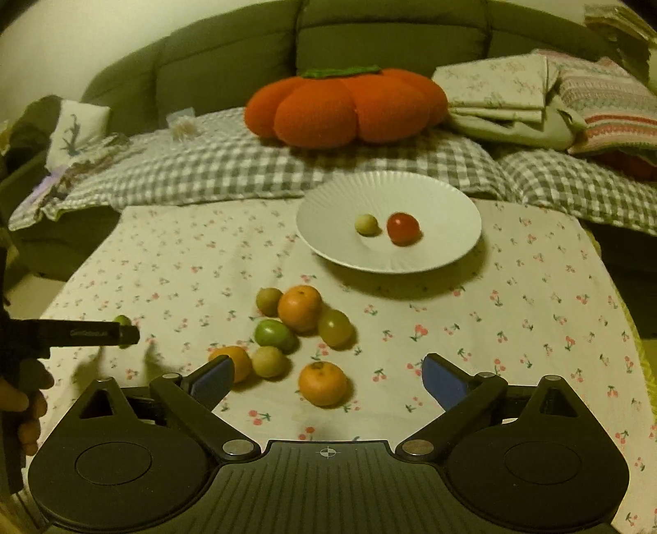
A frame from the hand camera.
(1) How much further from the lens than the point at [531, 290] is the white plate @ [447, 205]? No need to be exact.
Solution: About 3 inches.
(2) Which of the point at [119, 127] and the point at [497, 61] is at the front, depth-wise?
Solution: The point at [497, 61].
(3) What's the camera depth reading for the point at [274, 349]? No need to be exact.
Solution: About 10 inches.
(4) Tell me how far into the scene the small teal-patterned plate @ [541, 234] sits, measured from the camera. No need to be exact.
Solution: I can't answer that: there isn't a small teal-patterned plate in the photo.
